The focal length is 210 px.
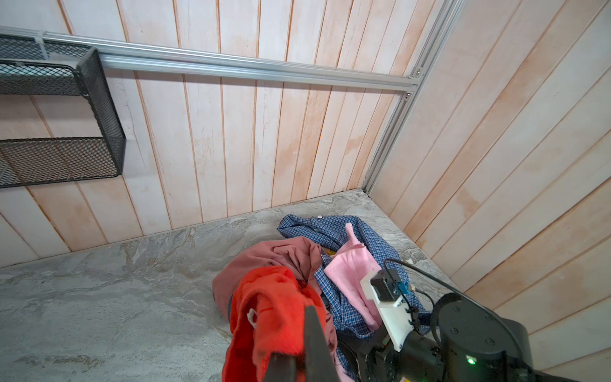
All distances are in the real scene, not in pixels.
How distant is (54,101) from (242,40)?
0.317 meters

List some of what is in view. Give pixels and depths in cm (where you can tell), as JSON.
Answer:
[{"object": "red cloth", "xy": [274, 298]}, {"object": "dusty-rose garment", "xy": [281, 255], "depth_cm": 43.7}]

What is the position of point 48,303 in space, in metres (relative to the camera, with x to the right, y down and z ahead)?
(-0.465, 0.186, 0.394)

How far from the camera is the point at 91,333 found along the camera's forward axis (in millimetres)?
374

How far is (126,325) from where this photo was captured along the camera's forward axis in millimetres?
391

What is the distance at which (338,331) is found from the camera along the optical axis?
0.353 metres

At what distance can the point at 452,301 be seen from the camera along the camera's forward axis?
241 millimetres

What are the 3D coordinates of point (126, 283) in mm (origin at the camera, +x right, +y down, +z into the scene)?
(-359, 169, 443)

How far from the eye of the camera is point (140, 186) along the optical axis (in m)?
0.473

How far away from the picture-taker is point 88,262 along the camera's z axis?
1.499ft

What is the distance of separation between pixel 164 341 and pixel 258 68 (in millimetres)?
506

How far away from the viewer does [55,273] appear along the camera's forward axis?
431 millimetres

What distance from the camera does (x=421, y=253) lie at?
66.0 centimetres

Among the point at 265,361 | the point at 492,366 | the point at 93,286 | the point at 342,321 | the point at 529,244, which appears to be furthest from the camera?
the point at 529,244

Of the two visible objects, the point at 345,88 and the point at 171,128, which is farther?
the point at 345,88

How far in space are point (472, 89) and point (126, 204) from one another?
88.2cm

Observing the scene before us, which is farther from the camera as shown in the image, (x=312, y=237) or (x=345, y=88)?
(x=345, y=88)

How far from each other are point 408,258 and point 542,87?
470 mm
